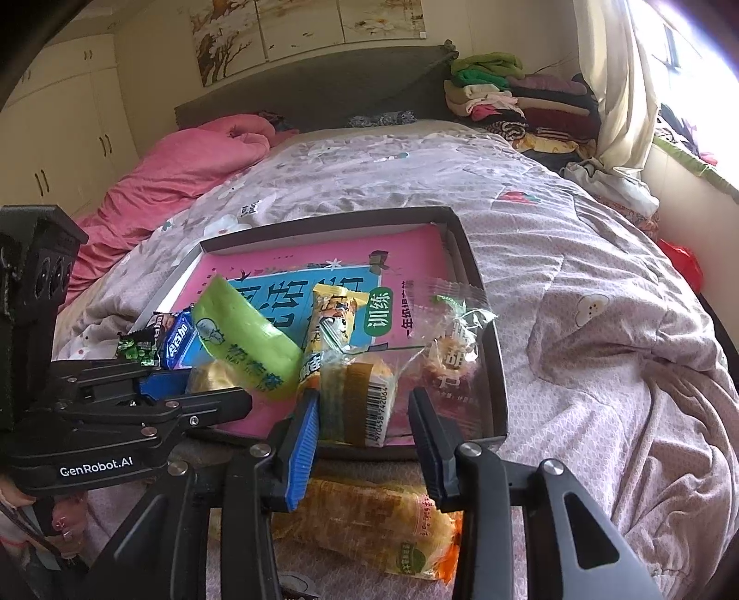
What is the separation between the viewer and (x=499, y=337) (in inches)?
7.02

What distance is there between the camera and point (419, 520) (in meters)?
0.093

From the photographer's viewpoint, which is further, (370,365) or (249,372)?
(249,372)

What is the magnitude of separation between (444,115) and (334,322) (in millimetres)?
1962

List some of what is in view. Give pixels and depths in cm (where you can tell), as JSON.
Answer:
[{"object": "long orange pastry pack", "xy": [369, 516], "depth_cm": 9.7}, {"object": "yellow snack bar", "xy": [330, 318], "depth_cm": 16.8}, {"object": "barcode", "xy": [376, 410], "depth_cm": 10.5}, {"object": "clear wrapped snack", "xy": [455, 341]}]

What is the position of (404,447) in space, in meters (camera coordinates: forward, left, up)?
(0.113, -0.017, -0.054)

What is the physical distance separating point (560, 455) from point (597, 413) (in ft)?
0.140

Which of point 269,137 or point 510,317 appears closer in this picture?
point 510,317

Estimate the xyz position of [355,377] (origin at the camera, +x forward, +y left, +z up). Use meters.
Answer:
(0.106, 0.004, -0.021)

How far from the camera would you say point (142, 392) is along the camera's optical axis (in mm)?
135

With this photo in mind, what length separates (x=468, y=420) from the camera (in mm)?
127

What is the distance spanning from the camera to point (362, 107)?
1478 millimetres

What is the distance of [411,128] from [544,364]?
1.397 m

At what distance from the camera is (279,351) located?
15.1 cm

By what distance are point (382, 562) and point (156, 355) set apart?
205 mm

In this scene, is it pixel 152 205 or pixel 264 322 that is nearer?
pixel 264 322

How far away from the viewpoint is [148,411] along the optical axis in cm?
9.3

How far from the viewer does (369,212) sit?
273 mm
